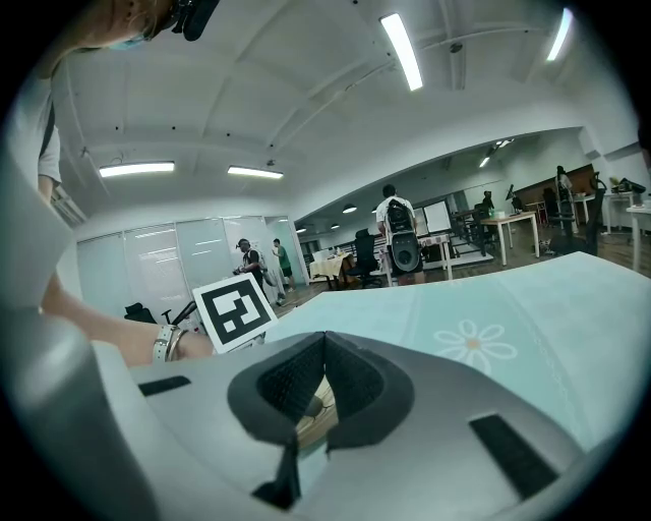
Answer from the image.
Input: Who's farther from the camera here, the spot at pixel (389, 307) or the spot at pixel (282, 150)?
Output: The spot at pixel (282, 150) is the more distant one.
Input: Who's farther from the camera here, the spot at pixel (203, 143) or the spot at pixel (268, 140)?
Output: The spot at pixel (268, 140) is the more distant one.
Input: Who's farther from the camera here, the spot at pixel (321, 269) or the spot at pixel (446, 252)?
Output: The spot at pixel (321, 269) is the more distant one.
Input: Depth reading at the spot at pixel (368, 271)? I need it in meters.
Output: The depth is 2.79 m.
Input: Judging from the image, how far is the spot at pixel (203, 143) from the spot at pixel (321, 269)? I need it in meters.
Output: Best guess: 3.39 m.
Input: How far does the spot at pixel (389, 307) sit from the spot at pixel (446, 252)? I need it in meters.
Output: About 1.93 m.
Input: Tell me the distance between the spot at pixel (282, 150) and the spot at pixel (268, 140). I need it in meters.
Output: I'd say 0.53 m.
